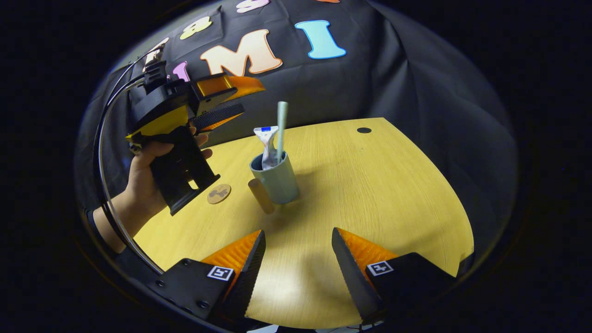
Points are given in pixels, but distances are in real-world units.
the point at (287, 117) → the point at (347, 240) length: 63.3 centimetres
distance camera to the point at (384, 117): 58.0 centimetres
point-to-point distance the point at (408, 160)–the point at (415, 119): 48.4 centimetres
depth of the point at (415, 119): 53.5 centimetres
